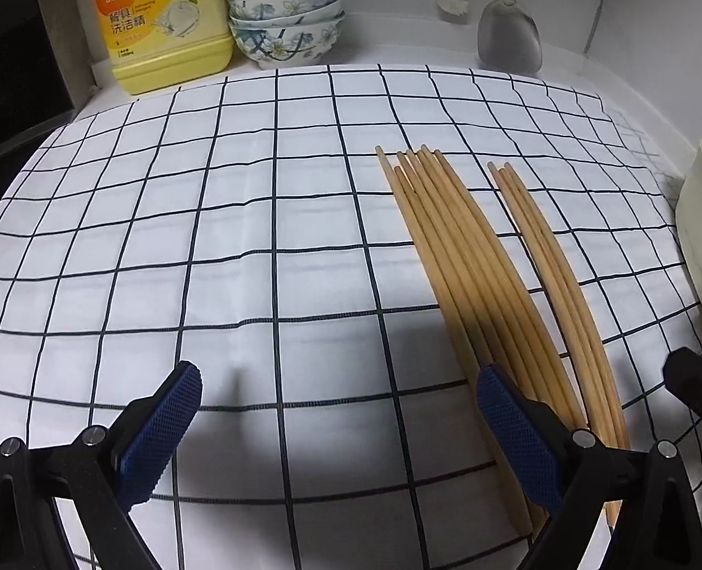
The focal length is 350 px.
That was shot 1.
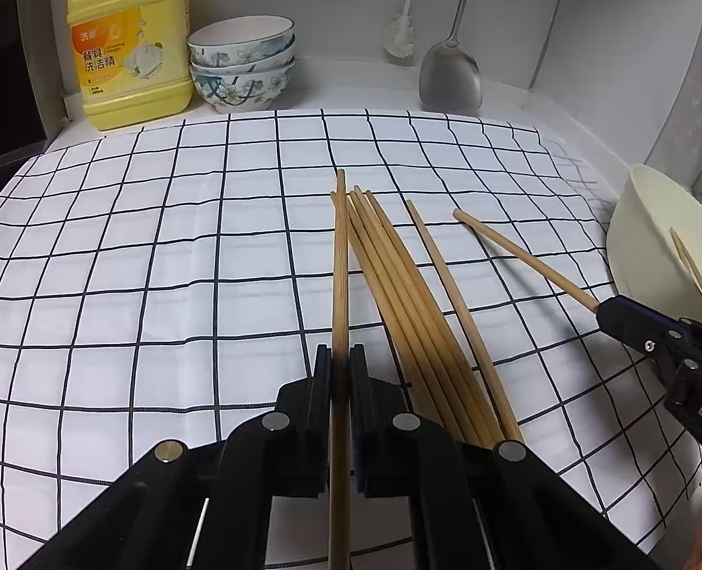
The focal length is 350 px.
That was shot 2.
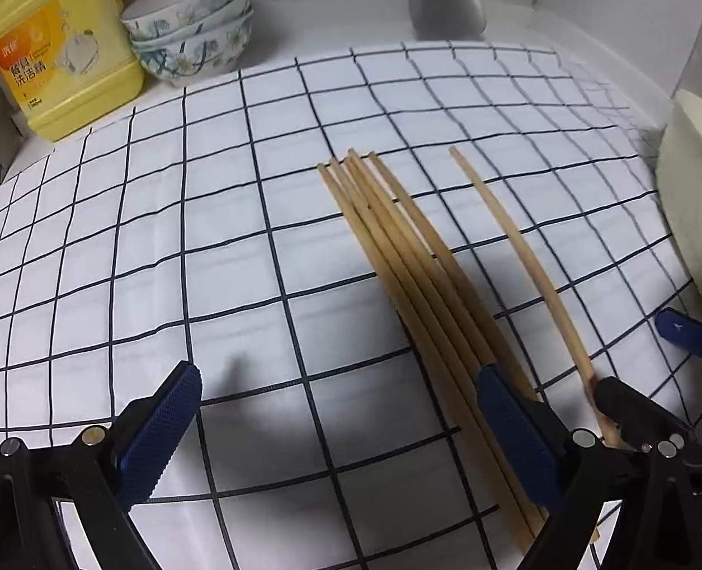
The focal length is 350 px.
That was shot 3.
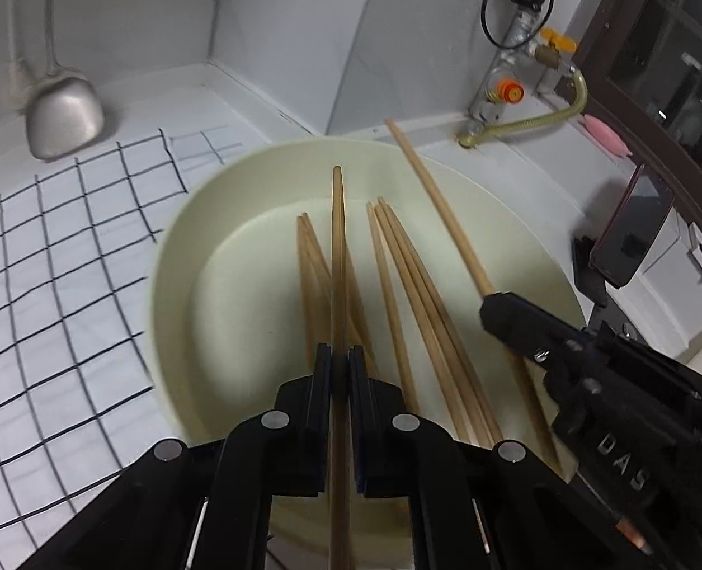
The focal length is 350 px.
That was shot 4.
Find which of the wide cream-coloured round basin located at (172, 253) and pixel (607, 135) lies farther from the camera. Pixel (607, 135).
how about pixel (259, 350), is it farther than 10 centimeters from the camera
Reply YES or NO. YES.
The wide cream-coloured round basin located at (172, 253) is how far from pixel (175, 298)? 2.6 centimeters.
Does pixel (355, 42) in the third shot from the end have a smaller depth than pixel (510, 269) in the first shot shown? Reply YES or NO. NO.
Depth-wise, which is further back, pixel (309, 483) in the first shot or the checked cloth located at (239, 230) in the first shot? The checked cloth located at (239, 230) in the first shot.
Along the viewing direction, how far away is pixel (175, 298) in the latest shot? 17.2 centimeters.
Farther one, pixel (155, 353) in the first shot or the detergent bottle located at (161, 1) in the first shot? The detergent bottle located at (161, 1) in the first shot.
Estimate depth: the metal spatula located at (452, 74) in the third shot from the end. 35.0 centimeters.
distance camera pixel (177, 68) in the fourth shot 35.7 centimeters.
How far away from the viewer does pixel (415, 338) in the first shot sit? 15.0 centimeters.
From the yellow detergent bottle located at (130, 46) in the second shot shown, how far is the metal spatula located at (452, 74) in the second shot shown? 37.0 centimeters.
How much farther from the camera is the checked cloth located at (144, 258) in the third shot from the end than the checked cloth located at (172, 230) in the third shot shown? 2.6 centimeters.
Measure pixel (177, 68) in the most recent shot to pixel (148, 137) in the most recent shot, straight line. 17.4 centimeters.
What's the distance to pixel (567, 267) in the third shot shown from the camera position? 15.9 centimeters.
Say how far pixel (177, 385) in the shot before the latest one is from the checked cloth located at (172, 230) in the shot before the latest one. 11.0 centimeters.
